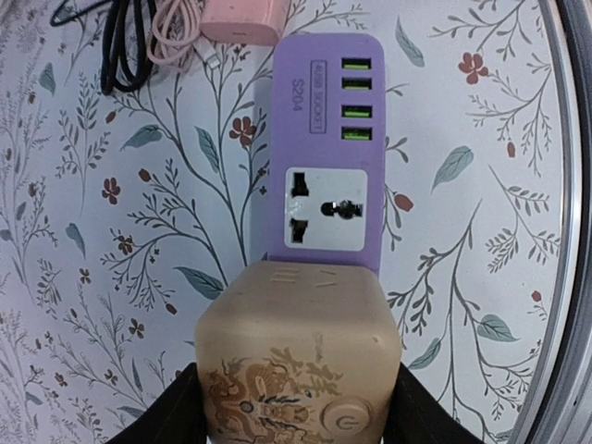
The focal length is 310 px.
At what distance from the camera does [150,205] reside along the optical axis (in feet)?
0.58

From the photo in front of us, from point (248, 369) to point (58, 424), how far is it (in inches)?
13.38

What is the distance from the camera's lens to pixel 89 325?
0.639 ft

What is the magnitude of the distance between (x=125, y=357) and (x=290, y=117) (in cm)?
19.9

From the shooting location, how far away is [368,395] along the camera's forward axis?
7.1cm

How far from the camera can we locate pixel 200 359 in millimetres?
77

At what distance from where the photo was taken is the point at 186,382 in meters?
0.07

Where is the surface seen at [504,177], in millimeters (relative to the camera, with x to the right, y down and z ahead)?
(114, -22, 144)

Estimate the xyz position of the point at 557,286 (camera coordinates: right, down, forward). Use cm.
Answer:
(16.1, 4.2, 14.3)

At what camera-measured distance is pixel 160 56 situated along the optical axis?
14.2 cm

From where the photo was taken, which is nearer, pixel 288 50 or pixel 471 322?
pixel 288 50

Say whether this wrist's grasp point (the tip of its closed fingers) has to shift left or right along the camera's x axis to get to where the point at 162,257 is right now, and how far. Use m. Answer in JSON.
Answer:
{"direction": "left", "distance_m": 0.079}

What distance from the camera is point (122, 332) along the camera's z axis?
0.19m

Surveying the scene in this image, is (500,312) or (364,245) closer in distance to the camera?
(364,245)

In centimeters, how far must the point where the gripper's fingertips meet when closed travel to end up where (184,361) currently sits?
12.2

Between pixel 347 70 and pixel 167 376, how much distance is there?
8.42 inches

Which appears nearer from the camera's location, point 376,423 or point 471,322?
point 376,423

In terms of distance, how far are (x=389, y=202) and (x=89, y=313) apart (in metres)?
0.22

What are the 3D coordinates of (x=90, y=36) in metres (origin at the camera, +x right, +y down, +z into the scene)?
(-0.149, -0.133, 0.173)

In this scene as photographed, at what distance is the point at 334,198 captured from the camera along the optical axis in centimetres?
12.8

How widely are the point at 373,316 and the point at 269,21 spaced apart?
0.14m

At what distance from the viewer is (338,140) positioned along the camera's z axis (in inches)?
4.94

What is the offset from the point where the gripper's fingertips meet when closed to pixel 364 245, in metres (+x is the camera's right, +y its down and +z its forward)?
(0.029, -0.041, 0.036)

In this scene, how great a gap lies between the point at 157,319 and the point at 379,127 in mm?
171

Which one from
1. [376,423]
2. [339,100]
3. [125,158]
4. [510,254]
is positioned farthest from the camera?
[125,158]

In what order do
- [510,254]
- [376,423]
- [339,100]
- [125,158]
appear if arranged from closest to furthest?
[376,423]
[339,100]
[510,254]
[125,158]

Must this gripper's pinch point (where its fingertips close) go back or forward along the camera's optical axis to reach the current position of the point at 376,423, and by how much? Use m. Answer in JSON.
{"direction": "back", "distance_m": 0.020}
